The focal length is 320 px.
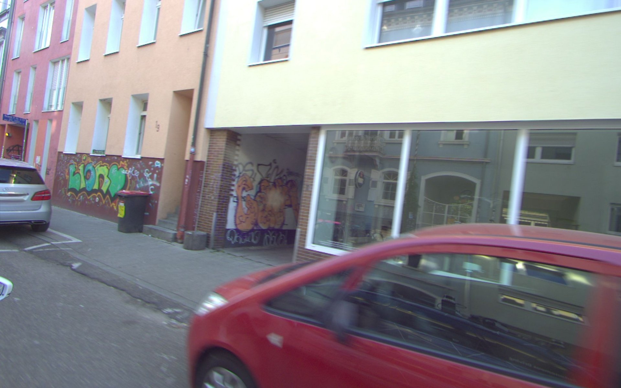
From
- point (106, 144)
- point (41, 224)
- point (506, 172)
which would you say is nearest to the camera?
point (41, 224)

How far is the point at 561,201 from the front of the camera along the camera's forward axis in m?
8.69

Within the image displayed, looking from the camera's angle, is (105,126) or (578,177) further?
(105,126)

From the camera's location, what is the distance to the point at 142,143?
908cm

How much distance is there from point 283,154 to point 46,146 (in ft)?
35.5

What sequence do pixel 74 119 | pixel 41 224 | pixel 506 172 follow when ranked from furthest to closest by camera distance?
pixel 74 119 → pixel 506 172 → pixel 41 224

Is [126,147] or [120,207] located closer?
[120,207]

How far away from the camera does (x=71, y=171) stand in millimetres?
11358

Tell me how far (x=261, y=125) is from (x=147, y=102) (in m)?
5.06

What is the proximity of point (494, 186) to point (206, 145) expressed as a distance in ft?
27.2

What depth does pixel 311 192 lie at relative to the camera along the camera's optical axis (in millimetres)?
6234

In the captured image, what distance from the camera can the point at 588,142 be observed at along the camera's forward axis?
5.83m

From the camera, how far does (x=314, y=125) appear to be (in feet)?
20.4

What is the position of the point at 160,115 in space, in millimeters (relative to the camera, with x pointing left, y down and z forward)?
(4169, -2318, 8779)

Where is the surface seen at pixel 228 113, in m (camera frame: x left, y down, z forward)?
(1.93, -1.99, 7.41)

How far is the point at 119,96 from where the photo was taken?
997 cm

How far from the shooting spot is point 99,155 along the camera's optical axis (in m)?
10.3

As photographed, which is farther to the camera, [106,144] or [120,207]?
[106,144]

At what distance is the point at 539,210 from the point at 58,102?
17.8 metres

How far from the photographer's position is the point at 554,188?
8781 mm

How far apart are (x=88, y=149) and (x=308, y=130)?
8.54m

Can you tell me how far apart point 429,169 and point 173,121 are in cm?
794

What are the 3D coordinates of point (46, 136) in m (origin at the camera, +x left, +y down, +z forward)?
(10.83, -2.59, 13.03)
